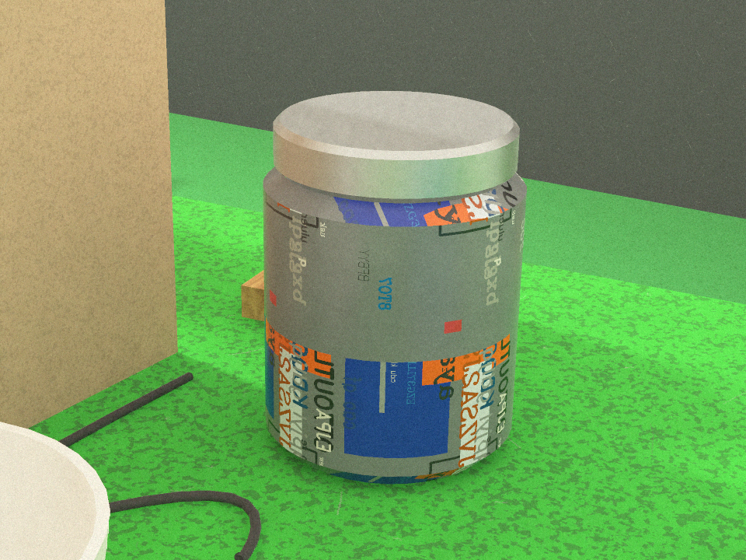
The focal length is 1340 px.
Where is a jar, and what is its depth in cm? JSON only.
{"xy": [392, 283], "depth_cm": 37.4}
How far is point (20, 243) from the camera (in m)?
0.41
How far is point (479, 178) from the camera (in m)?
0.37
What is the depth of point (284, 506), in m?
0.39
